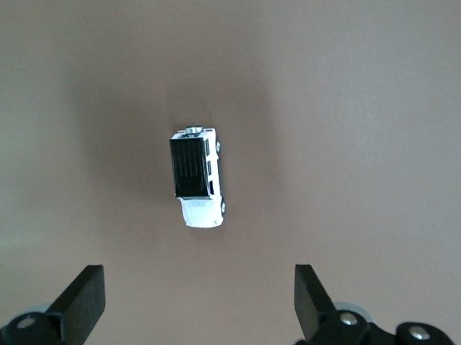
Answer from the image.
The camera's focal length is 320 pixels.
(1) Should the TCP slide left or right to align with the white jeep toy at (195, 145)?
Solution: left
(2) To get the white jeep toy straight ahead of the gripper, up or down in its camera view?
Solution: up
(3) How far should the end effector advance along its axis to be level with the white jeep toy? (in cm) Digits only.
Solution: 20.8
